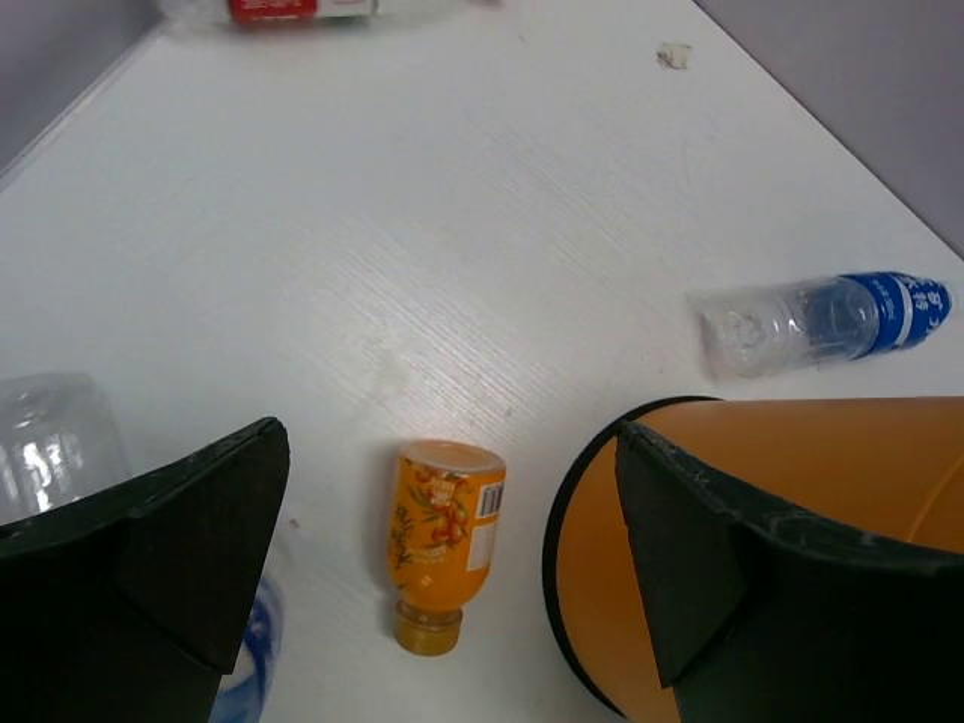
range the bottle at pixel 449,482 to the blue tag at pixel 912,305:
35 cm
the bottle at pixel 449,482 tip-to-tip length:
12 cm
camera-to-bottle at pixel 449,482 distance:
31 cm
